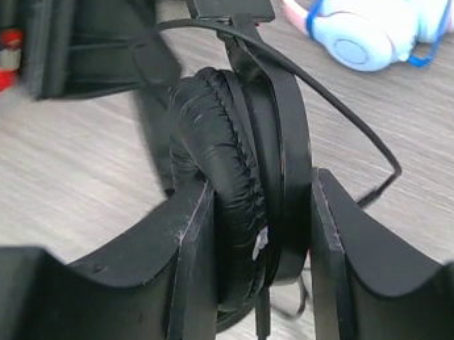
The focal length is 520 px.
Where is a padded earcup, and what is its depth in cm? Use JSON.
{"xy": [209, 138], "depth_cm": 13.1}
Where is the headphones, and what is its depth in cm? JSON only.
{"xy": [370, 26], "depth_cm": 43.0}
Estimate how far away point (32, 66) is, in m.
0.21
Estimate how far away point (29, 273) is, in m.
0.04
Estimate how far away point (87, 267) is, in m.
0.07
